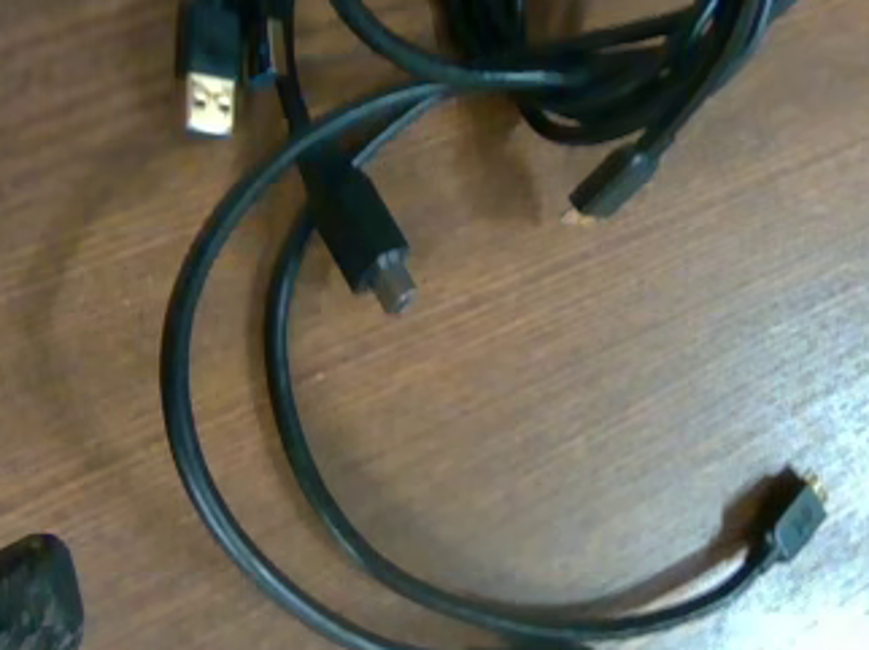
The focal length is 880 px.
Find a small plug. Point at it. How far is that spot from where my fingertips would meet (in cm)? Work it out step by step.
Where the fingertips would meet: pixel (508, 591), depth ≈ 9.5 cm
Small plug: pixel (206, 60), depth ≈ 20.6 cm
Ahead = object depth − fingertip depth = 20.6 − 9.5 = 11.1 cm
Right of the fingertips ≈ -7.2 cm
Down from the fingertips ≈ -8.6 cm
Total distance = √(ahead² + right² + down²) = √(11.1² + (-7.2)² + (-8.6)²) = 15.8 cm
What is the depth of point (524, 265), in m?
0.240
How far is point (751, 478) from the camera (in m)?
0.257
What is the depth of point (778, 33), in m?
0.278
